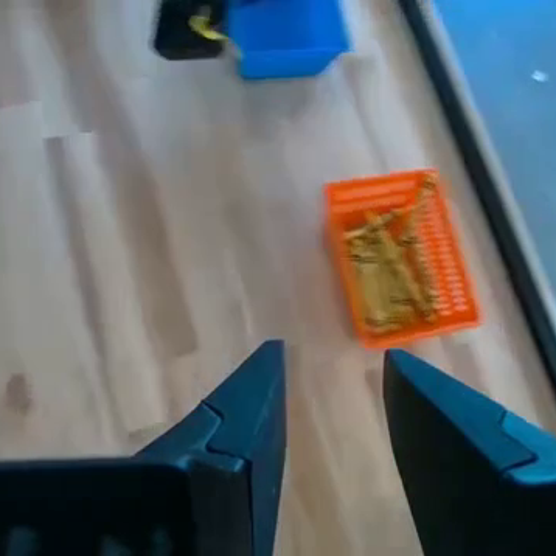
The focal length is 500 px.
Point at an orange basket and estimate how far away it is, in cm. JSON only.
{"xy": [378, 194], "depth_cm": 47.5}
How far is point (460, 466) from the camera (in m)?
0.070
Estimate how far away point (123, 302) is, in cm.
44.5
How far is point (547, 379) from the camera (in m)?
0.508
